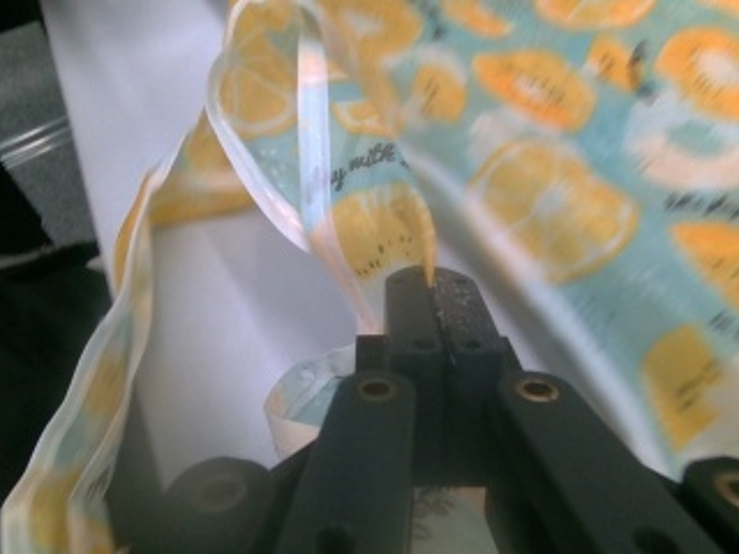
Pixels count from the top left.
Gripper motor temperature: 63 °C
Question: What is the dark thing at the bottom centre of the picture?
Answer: It is a black robot gripper with its two fingers close together.

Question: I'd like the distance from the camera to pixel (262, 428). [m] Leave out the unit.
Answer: 0.147

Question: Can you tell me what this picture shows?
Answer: A black gripper is holding a strap of fruit-patterned fabric over a pale surface, with more of the same fabric lying on the right.

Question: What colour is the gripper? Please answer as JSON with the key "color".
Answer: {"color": "black"}

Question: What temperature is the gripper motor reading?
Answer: 63 °C

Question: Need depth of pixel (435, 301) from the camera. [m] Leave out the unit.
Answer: 0.097

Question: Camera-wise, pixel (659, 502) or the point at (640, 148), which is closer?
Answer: pixel (659, 502)

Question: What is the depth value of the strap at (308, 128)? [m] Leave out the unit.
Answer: 0.156

